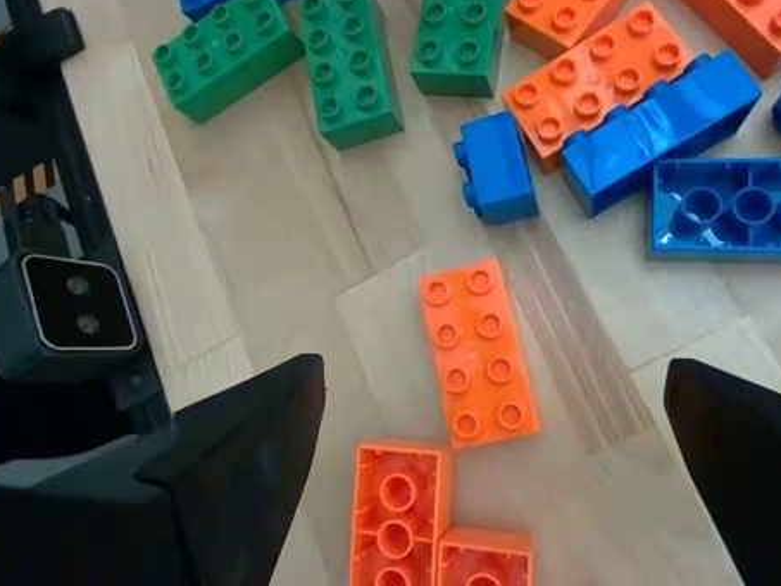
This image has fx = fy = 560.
> If the small green studded plastic brick @ x=230, y=52 were exchanged with the blue block @ x=769, y=209, would the small green studded plastic brick @ x=230, y=52 have to travel rightward in the camera's view?
a: no
b: yes
b
> If a printer prints this photo starting from its top edge, which of the small green studded plastic brick @ x=230, y=52 or the orange block @ x=464, y=293 gets printed first?
a: the small green studded plastic brick
b: the orange block
a
> To slide the green block @ x=356, y=100 horizontally in the image until it touches the small green studded plastic brick @ x=230, y=52, which way does the green block @ x=356, y=100 move, left or right?
a: left
b: right
a
> Is less or more of the blue block @ x=769, y=209 found on the photo's left half than on its right half?
a: more
b: less
b
